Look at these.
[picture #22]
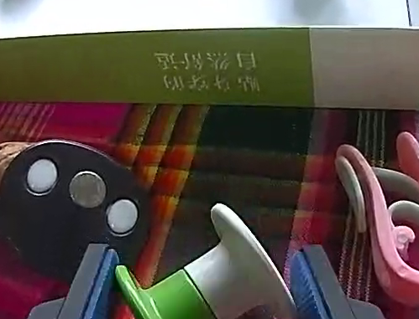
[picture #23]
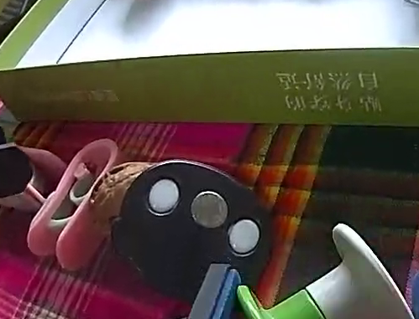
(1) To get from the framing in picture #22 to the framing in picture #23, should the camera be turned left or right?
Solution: left
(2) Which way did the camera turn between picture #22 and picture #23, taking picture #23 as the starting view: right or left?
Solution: right
